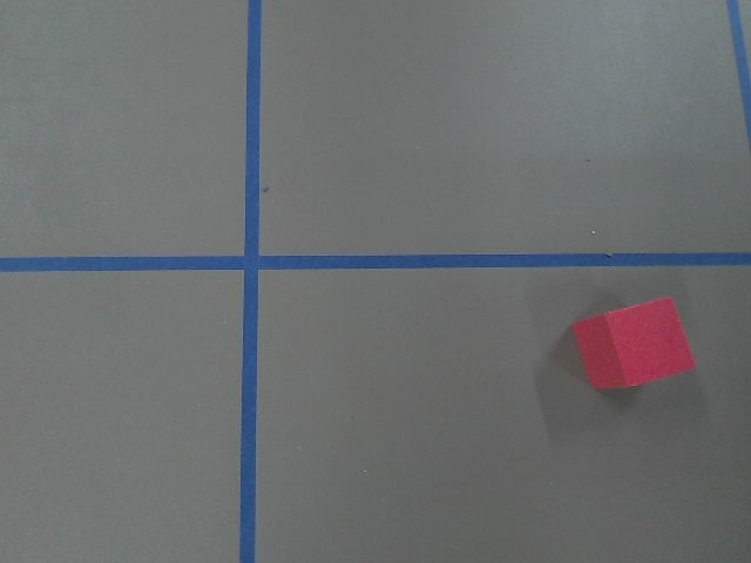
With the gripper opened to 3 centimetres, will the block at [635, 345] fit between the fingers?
no

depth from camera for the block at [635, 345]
around 14 inches

